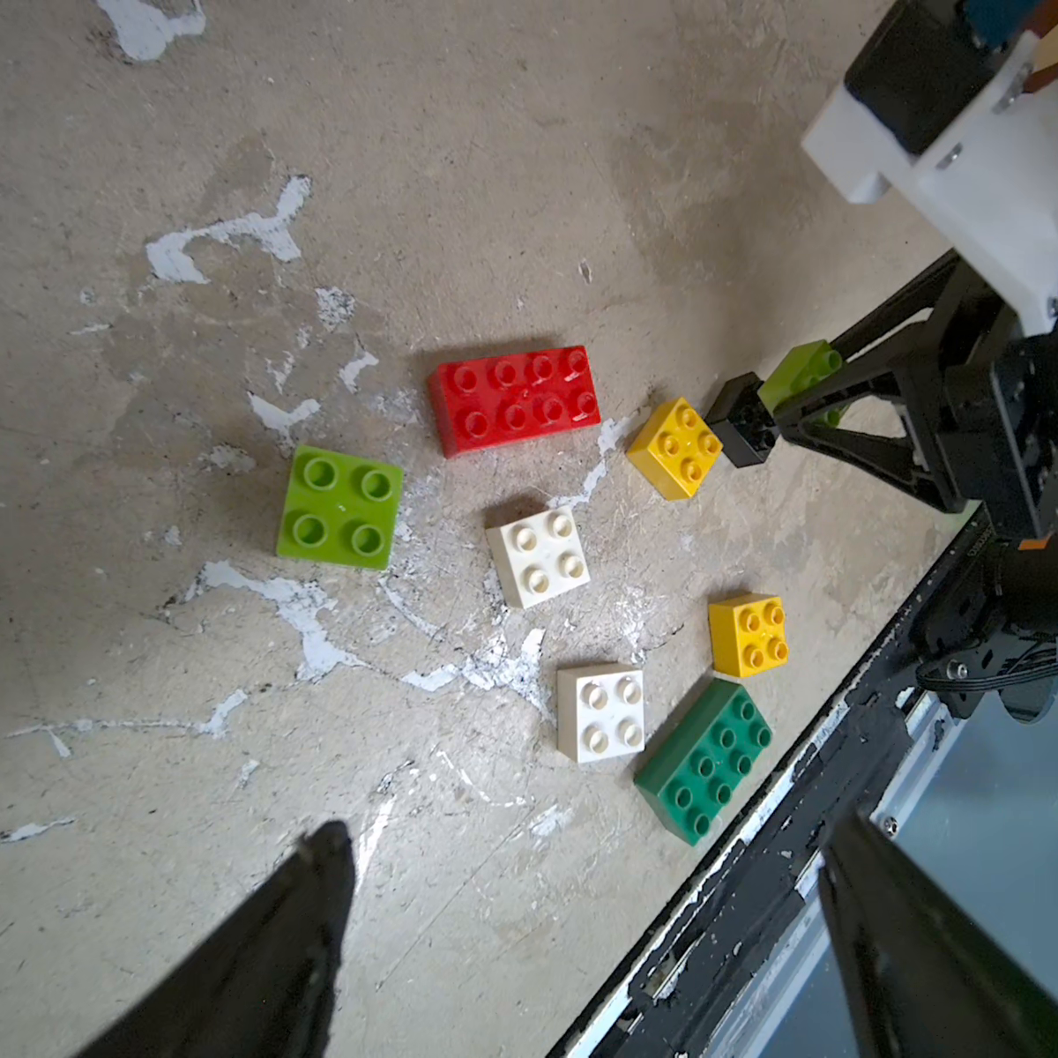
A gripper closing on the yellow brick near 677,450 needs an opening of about 3.6 centimetres.
